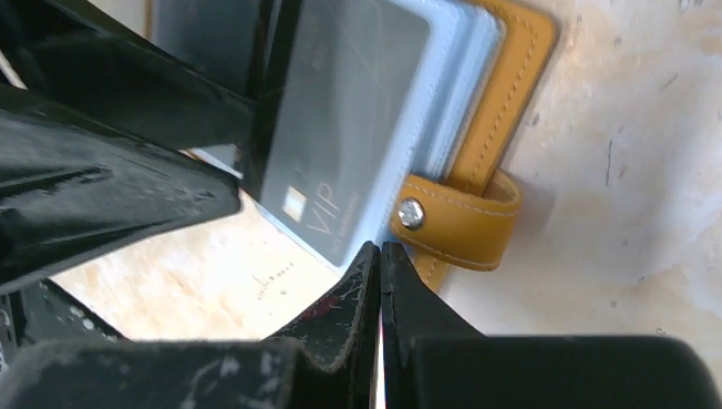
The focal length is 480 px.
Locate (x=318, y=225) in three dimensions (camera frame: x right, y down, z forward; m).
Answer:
(-0.014, 0.007, 0.169)

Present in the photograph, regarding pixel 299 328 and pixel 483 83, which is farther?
pixel 483 83

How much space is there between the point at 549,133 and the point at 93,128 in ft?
0.396

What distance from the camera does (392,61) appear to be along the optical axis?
135mm

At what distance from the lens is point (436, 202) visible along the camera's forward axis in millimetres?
135

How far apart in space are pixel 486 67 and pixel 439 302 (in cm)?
6.5

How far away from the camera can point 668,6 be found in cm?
10.0

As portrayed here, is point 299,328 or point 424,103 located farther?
point 424,103

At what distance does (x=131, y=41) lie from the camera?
0.159 metres

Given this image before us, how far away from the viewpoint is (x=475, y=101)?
12.8cm

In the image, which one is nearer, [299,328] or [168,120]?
[299,328]

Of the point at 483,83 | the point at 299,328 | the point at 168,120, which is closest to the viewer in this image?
the point at 299,328

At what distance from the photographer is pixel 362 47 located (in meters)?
0.140

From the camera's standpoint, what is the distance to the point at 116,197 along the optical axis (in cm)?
14.1

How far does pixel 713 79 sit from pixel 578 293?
64mm

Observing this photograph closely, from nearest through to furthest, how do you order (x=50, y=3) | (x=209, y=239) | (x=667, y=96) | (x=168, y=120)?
1. (x=667, y=96)
2. (x=50, y=3)
3. (x=168, y=120)
4. (x=209, y=239)

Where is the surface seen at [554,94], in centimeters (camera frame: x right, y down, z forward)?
(5.0, -2.8, 12.0)

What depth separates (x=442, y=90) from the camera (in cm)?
12.9

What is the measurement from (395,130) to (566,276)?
2.51 inches

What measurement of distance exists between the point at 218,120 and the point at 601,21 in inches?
5.06

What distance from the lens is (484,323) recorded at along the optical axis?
0.152 m

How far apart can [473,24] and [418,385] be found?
0.109m

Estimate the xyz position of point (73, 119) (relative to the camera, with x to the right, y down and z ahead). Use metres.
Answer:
(-0.074, -0.022, 0.129)
